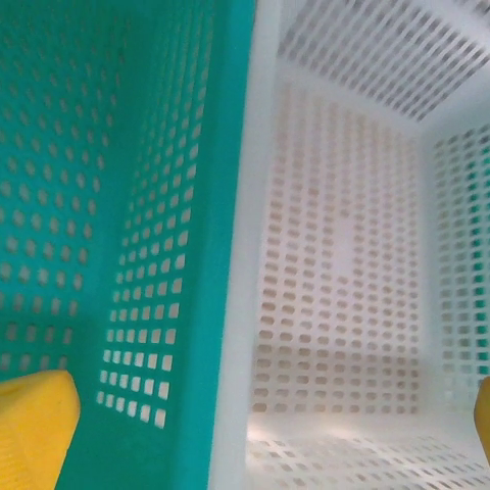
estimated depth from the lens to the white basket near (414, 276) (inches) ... 14.0
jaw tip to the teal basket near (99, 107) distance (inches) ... 9.0
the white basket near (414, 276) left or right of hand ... right
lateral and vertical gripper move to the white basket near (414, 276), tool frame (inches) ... right by 4.9, down by 4.2
